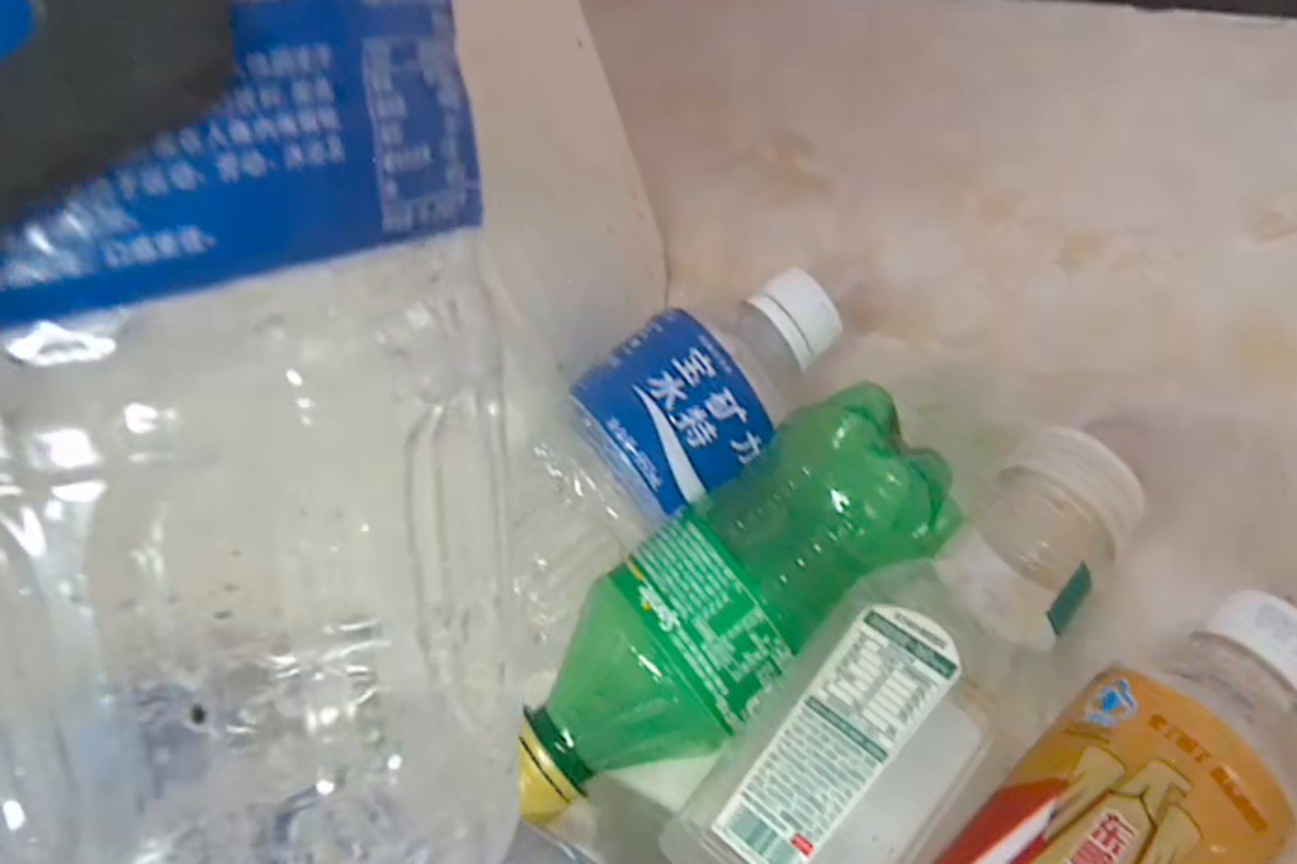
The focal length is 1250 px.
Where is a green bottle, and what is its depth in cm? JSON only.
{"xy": [733, 582], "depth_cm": 36.1}
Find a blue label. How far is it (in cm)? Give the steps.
Location: (671, 404)
Edges: (615, 459), (736, 363)
Size in pixels = √((736 - 615)² + (459 - 363)²) = 154 px
Real size ≈ 4.8 cm
Depth = focal length · real size / size in pixels = 1250 · 4.8 / 154 = 39.0 cm
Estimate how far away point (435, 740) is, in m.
0.140
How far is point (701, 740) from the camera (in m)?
0.372
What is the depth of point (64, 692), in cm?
12.5
